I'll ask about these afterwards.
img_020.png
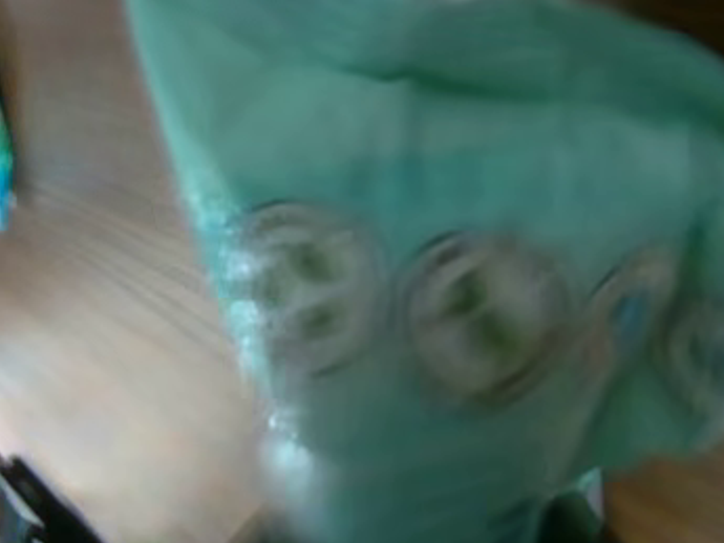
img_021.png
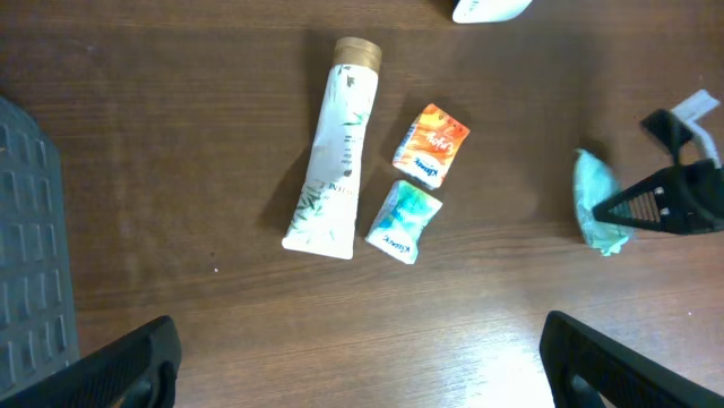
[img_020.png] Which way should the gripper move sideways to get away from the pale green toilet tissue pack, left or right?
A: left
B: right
A: left
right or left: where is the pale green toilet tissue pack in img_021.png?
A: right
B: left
A: right
